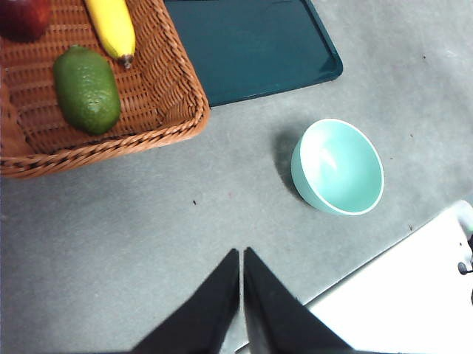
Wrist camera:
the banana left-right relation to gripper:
Left.
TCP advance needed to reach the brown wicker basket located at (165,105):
26.3 centimetres.
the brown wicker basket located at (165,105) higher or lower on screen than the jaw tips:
Higher.
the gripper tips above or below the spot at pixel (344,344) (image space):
Above.
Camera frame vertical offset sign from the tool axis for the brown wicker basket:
Up.
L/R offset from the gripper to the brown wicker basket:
Left: 8.4 centimetres.
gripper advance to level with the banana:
27.2 centimetres.
